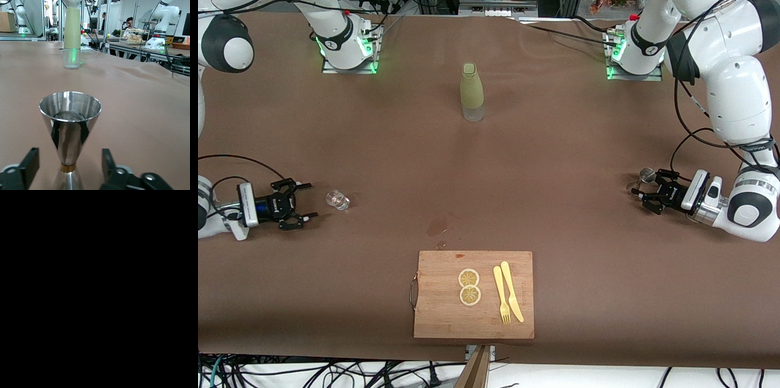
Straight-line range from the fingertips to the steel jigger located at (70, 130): 6.6 centimetres.
